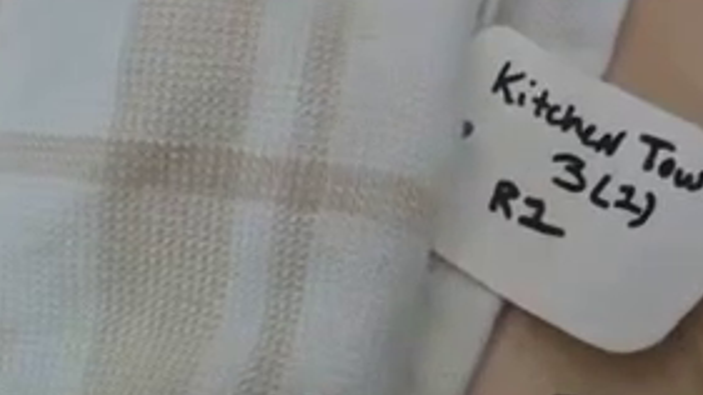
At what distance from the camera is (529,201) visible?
10.9 cm

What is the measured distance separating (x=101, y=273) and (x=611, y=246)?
0.233 feet

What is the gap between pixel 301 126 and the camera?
11.8cm

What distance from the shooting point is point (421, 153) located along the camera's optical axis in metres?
0.113

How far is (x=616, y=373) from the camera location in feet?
0.332

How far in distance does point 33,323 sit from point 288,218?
0.041 metres

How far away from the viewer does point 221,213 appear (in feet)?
0.382

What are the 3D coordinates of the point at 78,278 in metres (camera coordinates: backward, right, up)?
(-0.118, -0.040, -0.012)

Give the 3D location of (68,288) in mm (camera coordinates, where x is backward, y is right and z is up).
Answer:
(-118, -42, -13)

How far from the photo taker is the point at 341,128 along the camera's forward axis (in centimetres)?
11.7

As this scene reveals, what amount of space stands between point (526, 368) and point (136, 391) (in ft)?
0.176

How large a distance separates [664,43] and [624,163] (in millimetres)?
23

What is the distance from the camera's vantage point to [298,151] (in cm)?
11.7

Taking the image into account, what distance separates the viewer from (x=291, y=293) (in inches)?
4.36
